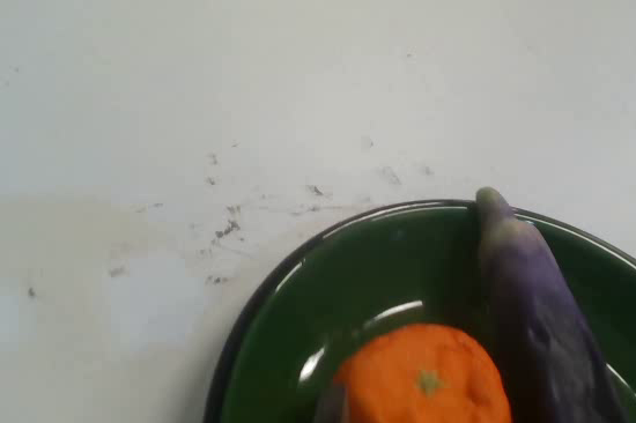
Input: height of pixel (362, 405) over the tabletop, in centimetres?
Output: roughly 4.6 centimeters
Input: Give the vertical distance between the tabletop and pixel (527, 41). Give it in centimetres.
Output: roughly 0.0 centimeters
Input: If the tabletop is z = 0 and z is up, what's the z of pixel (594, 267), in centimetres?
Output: roughly 2.4 centimeters
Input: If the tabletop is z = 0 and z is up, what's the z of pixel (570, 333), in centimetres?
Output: roughly 4.4 centimeters
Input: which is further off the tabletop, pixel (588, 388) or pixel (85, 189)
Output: pixel (588, 388)
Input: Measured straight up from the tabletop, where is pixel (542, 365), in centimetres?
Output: roughly 4.1 centimeters
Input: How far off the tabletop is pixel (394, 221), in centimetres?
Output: roughly 2.8 centimeters
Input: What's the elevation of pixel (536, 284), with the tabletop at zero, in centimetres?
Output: roughly 4.5 centimeters
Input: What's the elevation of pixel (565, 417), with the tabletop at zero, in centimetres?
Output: roughly 4.2 centimeters
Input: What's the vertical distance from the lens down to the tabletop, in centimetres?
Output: roughly 23.4 centimeters
